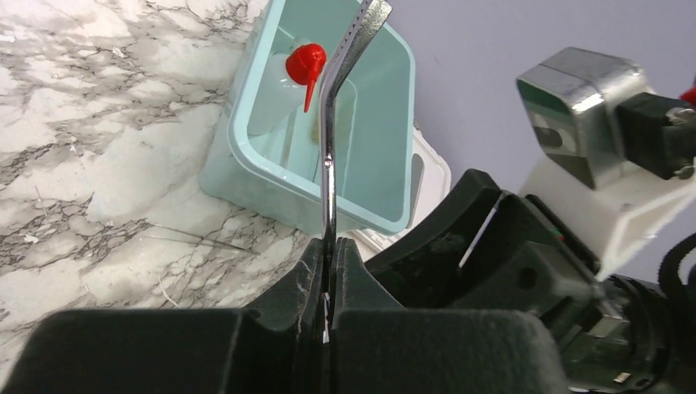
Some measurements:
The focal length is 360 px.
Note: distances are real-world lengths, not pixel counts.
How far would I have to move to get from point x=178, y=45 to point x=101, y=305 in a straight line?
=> Approximately 30 cm.
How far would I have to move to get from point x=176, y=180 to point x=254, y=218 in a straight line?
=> Approximately 10 cm.
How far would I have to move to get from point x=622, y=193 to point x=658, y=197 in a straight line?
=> Approximately 1 cm.
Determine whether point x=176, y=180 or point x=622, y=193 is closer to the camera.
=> Point x=622, y=193.
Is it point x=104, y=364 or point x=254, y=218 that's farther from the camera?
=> Point x=254, y=218.
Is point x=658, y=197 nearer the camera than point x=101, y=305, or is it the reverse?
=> Point x=658, y=197.
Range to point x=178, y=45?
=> Approximately 42 cm.
